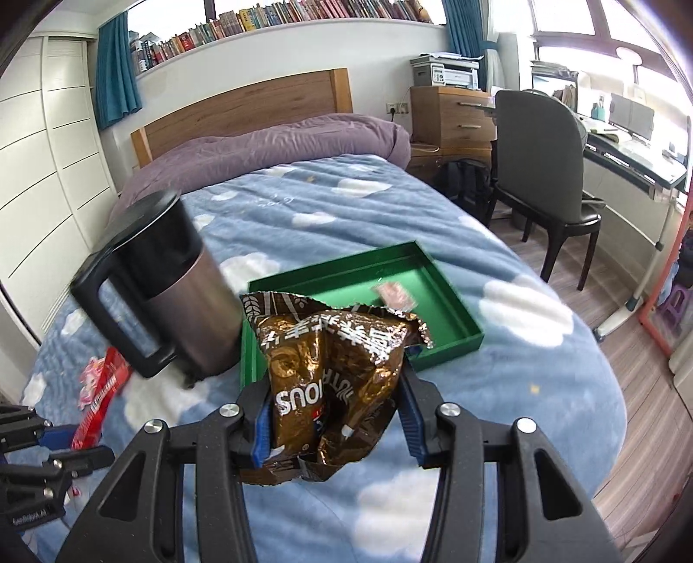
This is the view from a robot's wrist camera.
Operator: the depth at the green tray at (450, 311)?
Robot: 35.6 cm
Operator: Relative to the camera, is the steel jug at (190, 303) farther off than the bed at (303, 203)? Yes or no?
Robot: No
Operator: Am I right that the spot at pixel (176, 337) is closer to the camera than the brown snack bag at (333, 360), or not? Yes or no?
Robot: No
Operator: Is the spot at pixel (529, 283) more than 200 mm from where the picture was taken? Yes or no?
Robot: Yes
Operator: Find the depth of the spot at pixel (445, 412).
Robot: 7.3 cm
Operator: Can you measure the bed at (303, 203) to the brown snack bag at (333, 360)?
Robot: 67.2 cm
